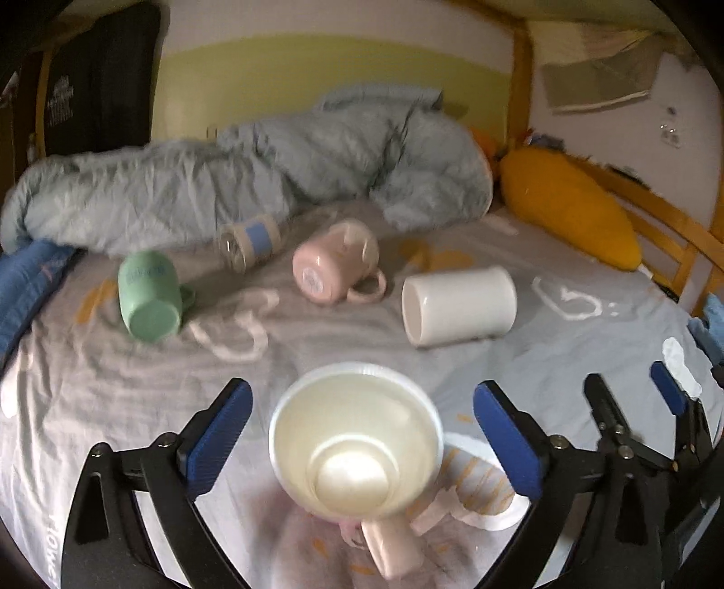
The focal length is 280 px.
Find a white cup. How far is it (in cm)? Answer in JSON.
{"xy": [446, 307], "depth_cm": 26.1}
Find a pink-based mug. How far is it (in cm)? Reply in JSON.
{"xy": [328, 264], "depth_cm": 31.5}
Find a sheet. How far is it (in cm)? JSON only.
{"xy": [536, 363], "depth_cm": 26.3}
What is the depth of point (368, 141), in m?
0.614
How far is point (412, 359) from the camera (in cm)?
27.6
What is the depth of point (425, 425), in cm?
12.4
